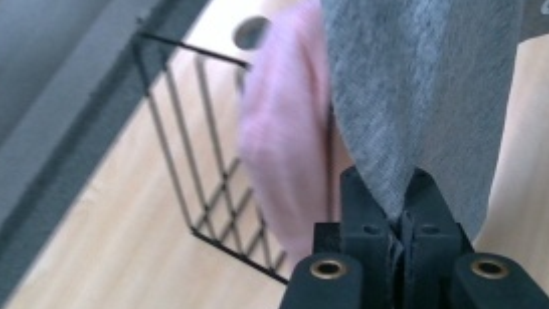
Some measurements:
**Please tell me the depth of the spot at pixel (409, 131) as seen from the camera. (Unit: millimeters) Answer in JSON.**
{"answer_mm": 89}

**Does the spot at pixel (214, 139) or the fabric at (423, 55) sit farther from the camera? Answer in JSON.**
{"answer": "spot at pixel (214, 139)"}

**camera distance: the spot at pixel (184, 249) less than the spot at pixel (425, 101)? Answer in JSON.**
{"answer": false}

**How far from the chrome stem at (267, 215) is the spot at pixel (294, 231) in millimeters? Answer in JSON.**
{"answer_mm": null}

